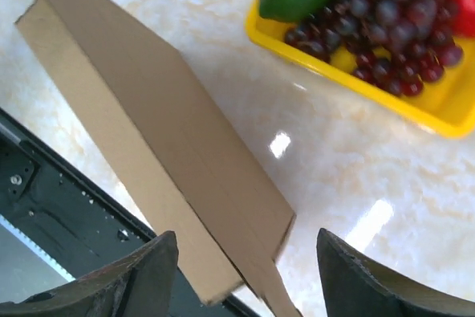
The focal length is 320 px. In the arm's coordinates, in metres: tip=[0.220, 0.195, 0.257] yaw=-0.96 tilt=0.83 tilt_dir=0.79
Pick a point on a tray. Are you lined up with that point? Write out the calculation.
Tray: at (451, 106)
Where the gripper would land if lowered vertically: (288, 196)
Gap right in the picture ~ 0.174 m
Gap up in the picture ~ 0.102 m
Picture right, in the arm's axes = (cos(yaw), sin(yaw)) = (cos(-0.96), sin(-0.96)) = (0.574, -0.819)
Picture up, in the arm's axes = (-sin(yaw), cos(yaw)) = (0.819, 0.574)
Move = gap right * picture right + gap up * picture up = 0.174 * (0.574, -0.819) + 0.102 * (0.819, 0.574) = (0.183, -0.084) m
Target = tip + move = (0.220, 0.195) + (0.183, -0.084) = (0.403, 0.111) m
Length of the move = sqrt(0.183**2 + (-0.084)**2) = 0.201 m
Lined up (within 0.02 m)? 0.201 >= 0.02, so no
